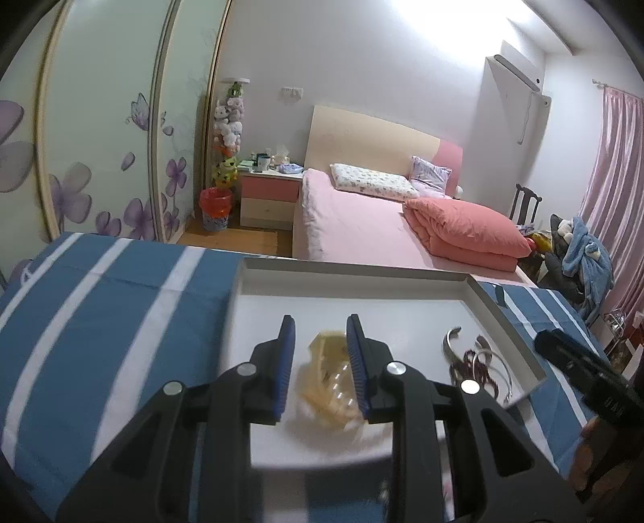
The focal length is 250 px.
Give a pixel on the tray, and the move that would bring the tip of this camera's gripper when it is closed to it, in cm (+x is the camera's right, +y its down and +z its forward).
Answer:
(353,269), offset (3.8, -2.6, 15.8)

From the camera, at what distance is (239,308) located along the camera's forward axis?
0.766ft

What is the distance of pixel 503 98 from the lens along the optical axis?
1640 millimetres

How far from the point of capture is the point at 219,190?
172.7 cm

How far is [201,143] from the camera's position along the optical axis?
1680 millimetres

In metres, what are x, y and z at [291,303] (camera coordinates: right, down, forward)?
(-0.033, 0.044, 0.260)

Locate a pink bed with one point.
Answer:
[363,230]

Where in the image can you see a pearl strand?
(342, 392)

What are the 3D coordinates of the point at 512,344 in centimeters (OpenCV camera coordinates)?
(24.1, 10.4, 23.1)

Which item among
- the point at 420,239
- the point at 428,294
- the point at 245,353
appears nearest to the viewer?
the point at 245,353

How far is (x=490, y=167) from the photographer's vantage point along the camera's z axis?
2077 mm

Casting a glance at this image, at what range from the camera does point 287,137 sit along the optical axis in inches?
72.71

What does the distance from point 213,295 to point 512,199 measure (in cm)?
328.6

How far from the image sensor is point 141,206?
105.3cm

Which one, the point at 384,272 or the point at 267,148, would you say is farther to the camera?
the point at 267,148

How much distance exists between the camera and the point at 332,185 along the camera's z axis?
5.611ft

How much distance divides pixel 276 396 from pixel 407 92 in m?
2.337

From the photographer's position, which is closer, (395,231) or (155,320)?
(155,320)

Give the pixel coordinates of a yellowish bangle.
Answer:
(327, 349)

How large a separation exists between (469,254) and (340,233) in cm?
66.5

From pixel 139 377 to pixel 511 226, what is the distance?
159.4cm
